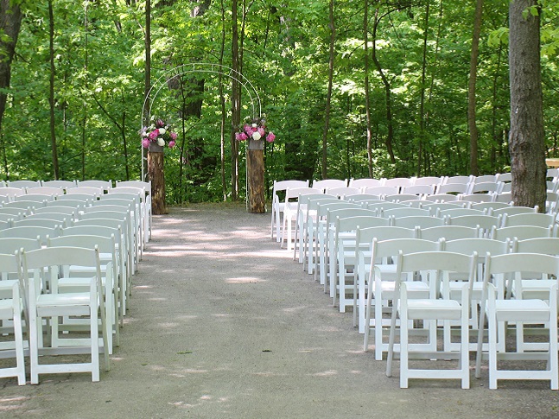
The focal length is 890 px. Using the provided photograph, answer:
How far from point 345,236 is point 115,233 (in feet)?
8.44

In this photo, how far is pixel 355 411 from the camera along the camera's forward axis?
17.5 feet

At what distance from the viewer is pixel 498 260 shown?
578 centimetres

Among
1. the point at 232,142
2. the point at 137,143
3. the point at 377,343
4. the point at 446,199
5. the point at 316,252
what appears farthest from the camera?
the point at 137,143

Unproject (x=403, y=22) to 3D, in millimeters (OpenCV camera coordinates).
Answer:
(3138, -4773, 22756)

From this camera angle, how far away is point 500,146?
24.4 metres

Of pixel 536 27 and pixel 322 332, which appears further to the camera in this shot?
pixel 536 27

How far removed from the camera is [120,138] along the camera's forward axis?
2445 cm

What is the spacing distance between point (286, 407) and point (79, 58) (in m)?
18.0

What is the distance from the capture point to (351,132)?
2464cm

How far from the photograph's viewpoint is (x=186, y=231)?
14.5 m

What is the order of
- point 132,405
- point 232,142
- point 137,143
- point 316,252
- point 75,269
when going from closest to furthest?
point 132,405
point 75,269
point 316,252
point 232,142
point 137,143

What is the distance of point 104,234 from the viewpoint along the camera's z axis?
800 centimetres

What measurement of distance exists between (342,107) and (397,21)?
9.24ft

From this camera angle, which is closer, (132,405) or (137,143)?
(132,405)

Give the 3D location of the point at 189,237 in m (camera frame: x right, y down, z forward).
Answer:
(-1.40, 0.43, 13.75)

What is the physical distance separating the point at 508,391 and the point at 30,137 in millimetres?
20451

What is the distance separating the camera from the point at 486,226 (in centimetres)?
875

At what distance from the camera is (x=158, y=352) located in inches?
264

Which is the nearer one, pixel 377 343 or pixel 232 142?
pixel 377 343

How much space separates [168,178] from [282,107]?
3766 millimetres

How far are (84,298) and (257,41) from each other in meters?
20.8

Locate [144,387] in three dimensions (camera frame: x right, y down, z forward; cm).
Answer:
(-89, 117, 581)
